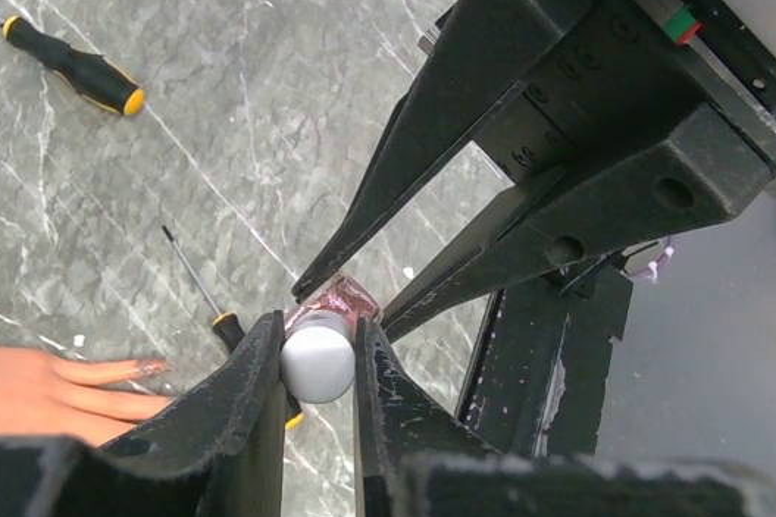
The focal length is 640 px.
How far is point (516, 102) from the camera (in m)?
0.172
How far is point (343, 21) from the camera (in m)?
0.577
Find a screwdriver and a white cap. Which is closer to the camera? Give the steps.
Screwdriver: pixel (91, 77), depth ≈ 42.8 cm
White cap: pixel (316, 356), depth ≈ 12.4 cm
Compare the depths: 12.4 < 42.8
Closer to the camera: white cap
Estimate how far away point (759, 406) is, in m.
0.604
